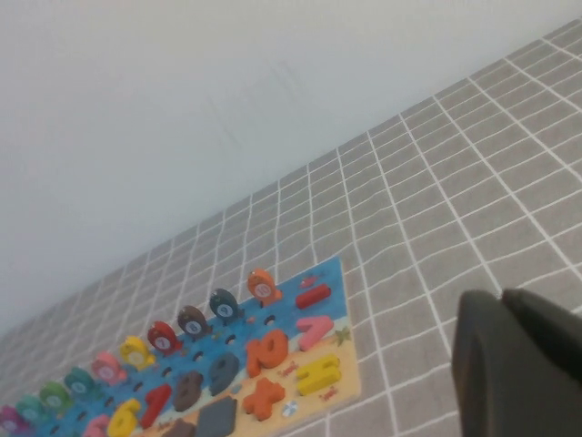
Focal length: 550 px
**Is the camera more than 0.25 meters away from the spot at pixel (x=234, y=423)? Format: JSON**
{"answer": true}

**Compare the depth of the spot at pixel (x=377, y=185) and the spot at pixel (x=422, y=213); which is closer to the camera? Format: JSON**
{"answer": "spot at pixel (x=422, y=213)"}

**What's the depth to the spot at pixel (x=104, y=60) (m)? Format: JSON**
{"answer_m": 0.714}

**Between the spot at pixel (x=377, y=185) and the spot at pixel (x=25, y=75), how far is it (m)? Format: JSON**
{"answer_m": 0.485}

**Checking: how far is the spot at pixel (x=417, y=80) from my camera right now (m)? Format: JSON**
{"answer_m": 0.711}

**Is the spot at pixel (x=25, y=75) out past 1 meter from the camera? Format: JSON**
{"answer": false}

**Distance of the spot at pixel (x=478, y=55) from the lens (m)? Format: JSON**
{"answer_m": 0.692}

